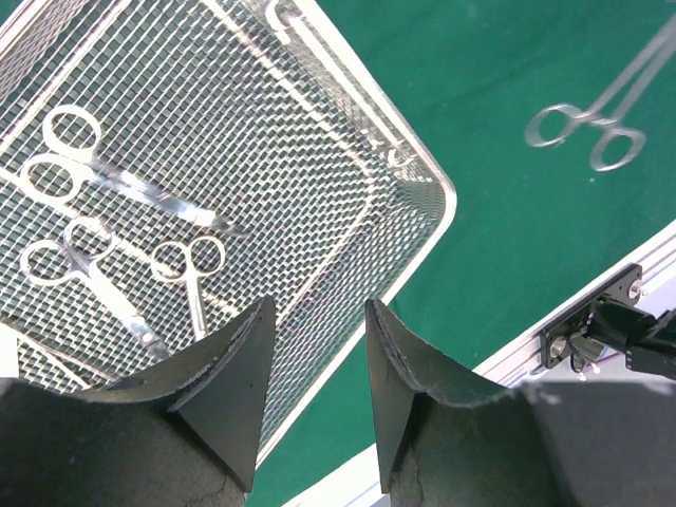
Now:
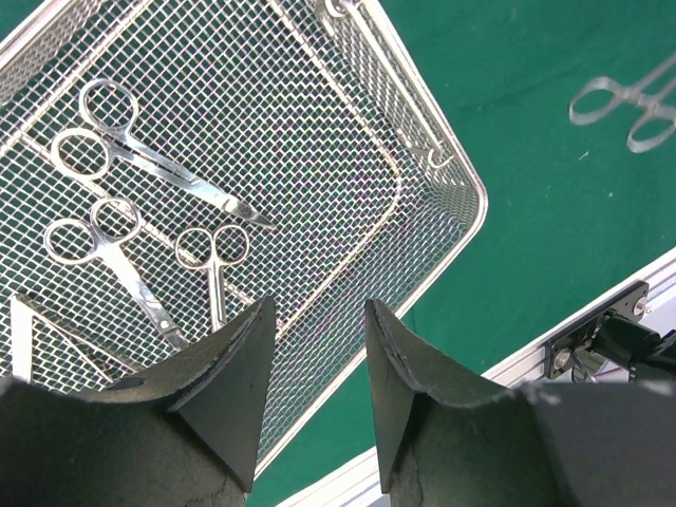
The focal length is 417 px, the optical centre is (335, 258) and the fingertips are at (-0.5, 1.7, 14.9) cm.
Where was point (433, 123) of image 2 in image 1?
[391, 123]
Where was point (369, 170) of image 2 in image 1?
[337, 174]
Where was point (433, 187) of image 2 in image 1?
[403, 186]
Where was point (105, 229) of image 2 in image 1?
[80, 249]
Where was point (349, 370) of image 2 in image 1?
[329, 371]
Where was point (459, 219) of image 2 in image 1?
[430, 215]
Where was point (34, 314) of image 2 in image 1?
[18, 335]
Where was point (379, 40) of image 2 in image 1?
[327, 49]
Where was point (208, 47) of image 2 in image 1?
[165, 68]
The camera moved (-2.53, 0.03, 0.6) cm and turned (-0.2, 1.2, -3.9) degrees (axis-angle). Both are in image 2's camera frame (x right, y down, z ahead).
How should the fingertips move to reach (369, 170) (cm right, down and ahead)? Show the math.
In image 1: (337, 174)
Lens distortion: small
Corrected for the turn = (337, 174) rotated by (0.2, -1.2, 3.9) degrees = (334, 173)
Parallax in x = 334 - 369 = -35 px
Pixels from centre = 334 - 335 = -1 px
Depth = (focal length × move right - pixels from centre × move ahead) / parallax = (417 × (-2.53) - (-1) × 0.6) / (-35) = (-1055.01 - (-0.6)) / (-35) = -1054.41 / (-35) = 30.1 cm
Right of the camera = (x - centre x) × depth / focal length = (369 - 335) × 30.1 / 417 = 2.5 cm
Down from the camera = (y - centre y) × depth / focal length = (170 - 258) × 30.1 / 417 = -6.4 cm
From the fingertips = (right, down, depth) - fingertips = (2.5, -6.4, 30.1) - (-0.5, 1.7, 14.9) = (3.0, -8.1, 15.2) cm
Would the fingertips close on that exact spot? no
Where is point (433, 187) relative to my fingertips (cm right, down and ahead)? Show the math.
In image 1: (403, 186)
Lens distortion: small
Corrected for the turn = (403, 186) rotated by (0.2, -1.2, 3.9) degrees = (399, 189)
Parallax in x = 399 - 433 = -34 px
Pixels from centre = 399 - 335 = 64 px
Depth = (focal length × move right - pixels from centre × move ahead) / parallax = (417 × (-2.53) - 64 × 0.6) / (-34) = (-1055.01 - 38.4) / (-34) = -1093.41 / (-34) = 32.2 cm
Right of the camera = (x - centre x) × depth / focal length = (433 - 335) × 32.2 / 417 = 7.6 cm
Down from the camera = (y - centre y) × depth / focal length = (187 - 258) × 32.2 / 417 = -5.5 cm
From the fingertips = (right, down, depth) - fingertips = (7.6, -5.5, 32.2) - (-0.5, 1.7, 14.9) = (8.1, -7.2, 17.3) cm
Would the fingertips close on that exact spot? no
